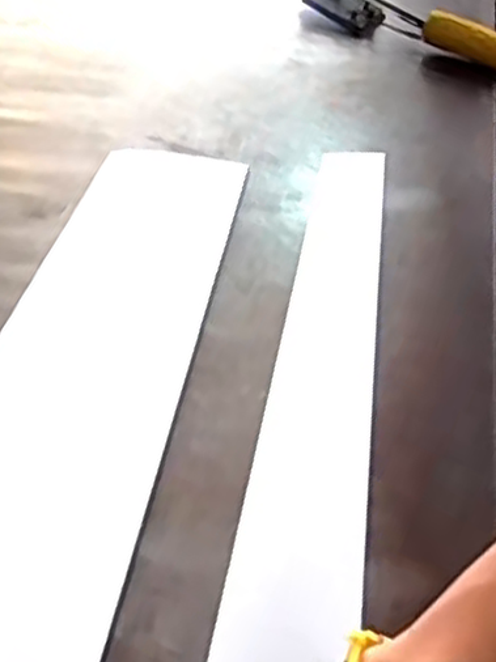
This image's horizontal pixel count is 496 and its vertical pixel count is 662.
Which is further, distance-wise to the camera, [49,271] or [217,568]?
[49,271]

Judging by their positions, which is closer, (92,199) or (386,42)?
(92,199)

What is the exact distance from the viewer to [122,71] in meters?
0.928

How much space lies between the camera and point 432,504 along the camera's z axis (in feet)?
2.033

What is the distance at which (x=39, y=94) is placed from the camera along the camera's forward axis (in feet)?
2.980

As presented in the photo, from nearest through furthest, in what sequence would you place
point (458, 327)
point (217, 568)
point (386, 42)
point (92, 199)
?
point (217, 568)
point (458, 327)
point (92, 199)
point (386, 42)

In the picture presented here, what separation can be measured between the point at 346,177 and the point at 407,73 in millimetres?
186

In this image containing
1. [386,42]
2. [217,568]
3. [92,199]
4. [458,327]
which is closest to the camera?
[217,568]

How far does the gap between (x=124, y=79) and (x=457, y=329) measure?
1.503ft

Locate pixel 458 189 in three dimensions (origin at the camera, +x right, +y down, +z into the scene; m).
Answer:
(0.198, -0.133, 0.802)

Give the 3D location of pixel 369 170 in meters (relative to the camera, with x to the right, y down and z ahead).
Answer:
(0.116, -0.152, 0.812)

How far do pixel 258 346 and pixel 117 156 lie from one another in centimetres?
25.9

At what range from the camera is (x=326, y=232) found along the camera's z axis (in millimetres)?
806

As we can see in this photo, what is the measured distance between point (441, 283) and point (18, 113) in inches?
18.47

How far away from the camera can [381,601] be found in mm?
583

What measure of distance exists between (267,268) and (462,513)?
0.839 ft

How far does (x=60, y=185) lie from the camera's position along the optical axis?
82.5 cm

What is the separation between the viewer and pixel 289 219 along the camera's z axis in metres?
0.789

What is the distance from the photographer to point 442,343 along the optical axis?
712 millimetres

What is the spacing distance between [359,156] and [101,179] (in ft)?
0.819

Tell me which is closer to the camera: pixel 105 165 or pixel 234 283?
pixel 234 283

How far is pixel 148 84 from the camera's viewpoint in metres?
0.908

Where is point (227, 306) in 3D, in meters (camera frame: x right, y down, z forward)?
(-0.017, -0.022, 0.735)
